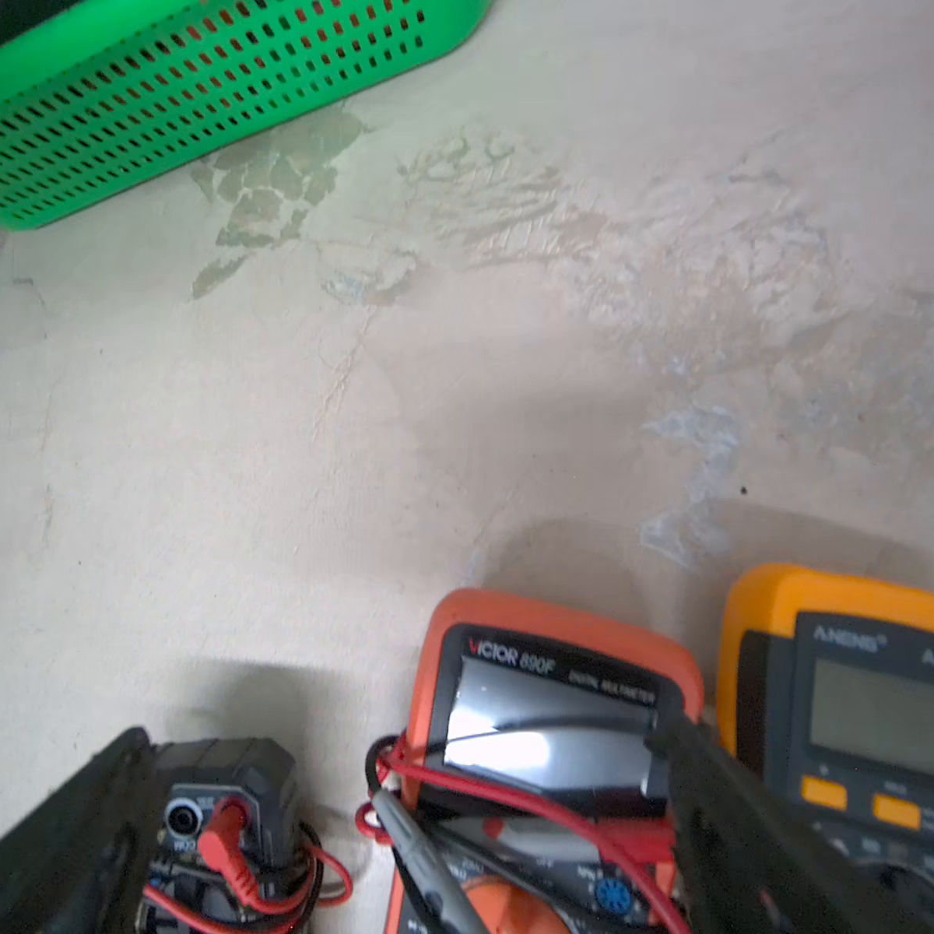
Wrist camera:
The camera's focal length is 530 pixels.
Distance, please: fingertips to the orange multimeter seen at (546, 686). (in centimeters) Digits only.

7.4

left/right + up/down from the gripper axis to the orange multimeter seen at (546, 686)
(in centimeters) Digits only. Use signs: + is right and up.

(4.0, -3.7)

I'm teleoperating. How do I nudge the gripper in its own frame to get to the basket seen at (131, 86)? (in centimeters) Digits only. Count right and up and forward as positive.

(-12.4, 12.4, 21.0)

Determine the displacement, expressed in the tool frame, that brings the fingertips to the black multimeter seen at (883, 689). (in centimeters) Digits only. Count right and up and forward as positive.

(12.5, -2.4, 3.8)

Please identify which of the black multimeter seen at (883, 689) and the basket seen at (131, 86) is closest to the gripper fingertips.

black multimeter

